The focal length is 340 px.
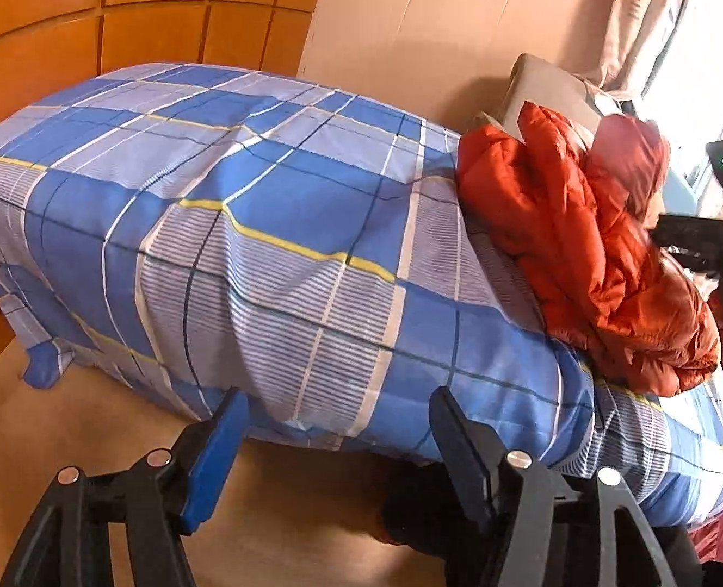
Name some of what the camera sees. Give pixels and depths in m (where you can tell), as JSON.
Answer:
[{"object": "bed", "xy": [239, 229], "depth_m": 0.204}, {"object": "beige cushion", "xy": [549, 88], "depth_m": 0.941}, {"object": "wood floor", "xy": [10, 463]}]

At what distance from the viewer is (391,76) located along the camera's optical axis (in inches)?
52.60

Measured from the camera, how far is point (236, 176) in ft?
0.787

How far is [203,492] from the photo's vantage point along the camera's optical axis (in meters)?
0.067

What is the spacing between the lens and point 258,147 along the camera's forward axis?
0.299 meters

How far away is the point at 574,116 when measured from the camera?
960 millimetres

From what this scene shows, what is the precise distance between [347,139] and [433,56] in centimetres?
127.6

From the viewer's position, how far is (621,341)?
20.2 centimetres

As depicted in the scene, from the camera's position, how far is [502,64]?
1.147 meters

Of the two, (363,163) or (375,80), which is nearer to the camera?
(363,163)

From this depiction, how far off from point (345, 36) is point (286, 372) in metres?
1.652

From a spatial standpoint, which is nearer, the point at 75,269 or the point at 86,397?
the point at 75,269

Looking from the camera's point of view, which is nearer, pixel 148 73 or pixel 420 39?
pixel 148 73

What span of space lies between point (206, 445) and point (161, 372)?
0.691 ft

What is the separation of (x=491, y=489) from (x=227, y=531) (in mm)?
611

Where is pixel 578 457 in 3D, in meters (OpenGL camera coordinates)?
(0.164, -0.117, -0.190)

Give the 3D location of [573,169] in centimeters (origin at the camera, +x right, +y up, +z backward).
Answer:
(17.9, 10.5, -22.8)

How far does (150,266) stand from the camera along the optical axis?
0.183 meters
